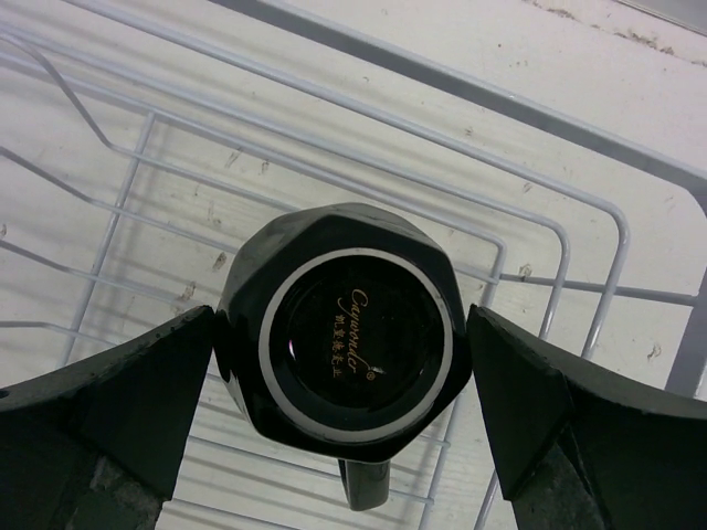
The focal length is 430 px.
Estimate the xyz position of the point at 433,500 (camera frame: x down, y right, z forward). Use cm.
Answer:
(12.4, 3.9, 22.9)

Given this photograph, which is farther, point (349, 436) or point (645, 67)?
point (645, 67)

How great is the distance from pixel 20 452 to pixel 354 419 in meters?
0.077

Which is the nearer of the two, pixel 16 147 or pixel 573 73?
pixel 16 147

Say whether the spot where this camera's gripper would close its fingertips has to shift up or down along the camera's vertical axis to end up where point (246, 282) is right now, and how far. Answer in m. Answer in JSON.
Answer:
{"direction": "up", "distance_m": 0.021}

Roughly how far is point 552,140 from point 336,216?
17.0 cm

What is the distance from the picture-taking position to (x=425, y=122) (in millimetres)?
231

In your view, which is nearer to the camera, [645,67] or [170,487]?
[170,487]

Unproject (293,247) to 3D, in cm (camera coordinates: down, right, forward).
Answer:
(-0.6, -1.9, 12.0)

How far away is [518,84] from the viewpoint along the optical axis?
0.234 m

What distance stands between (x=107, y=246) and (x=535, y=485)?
21.8 centimetres

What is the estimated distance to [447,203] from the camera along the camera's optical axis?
23.3 centimetres

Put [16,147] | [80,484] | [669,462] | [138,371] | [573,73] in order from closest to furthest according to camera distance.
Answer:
[669,462] → [80,484] → [138,371] → [16,147] → [573,73]

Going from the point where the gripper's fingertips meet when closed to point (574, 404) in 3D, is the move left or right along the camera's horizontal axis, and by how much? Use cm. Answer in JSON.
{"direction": "right", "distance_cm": 4.5}

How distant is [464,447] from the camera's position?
9.18 inches

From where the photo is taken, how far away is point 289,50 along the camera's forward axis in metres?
0.224

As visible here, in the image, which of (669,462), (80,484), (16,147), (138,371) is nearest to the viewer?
(669,462)

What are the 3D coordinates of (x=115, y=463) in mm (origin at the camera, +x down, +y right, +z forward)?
(43, -54, 94)

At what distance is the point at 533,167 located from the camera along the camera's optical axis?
237 mm

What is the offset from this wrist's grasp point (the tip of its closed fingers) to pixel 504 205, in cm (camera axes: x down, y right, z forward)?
(-5.5, 7.8, 6.2)

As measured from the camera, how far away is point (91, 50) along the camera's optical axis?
0.217 m

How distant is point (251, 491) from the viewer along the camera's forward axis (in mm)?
224

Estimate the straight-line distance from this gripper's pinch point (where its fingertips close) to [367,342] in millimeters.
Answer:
26

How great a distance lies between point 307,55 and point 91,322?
17.8cm

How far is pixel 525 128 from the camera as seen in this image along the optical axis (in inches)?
9.27

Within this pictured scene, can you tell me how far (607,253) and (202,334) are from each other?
0.217 metres

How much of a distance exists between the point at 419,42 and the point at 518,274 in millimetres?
136
